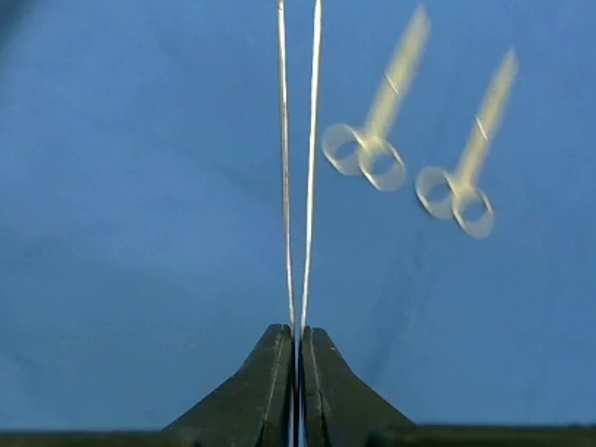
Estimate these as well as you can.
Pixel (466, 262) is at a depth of 36.5 centimetres.
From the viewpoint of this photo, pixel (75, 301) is 33.5 centimetres away.
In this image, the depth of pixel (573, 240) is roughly 37.7 centimetres.
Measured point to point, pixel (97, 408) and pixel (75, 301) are 6.3 centimetres apart.
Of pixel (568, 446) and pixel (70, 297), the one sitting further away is pixel (70, 297).
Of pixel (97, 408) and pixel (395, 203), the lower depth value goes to pixel (97, 408).
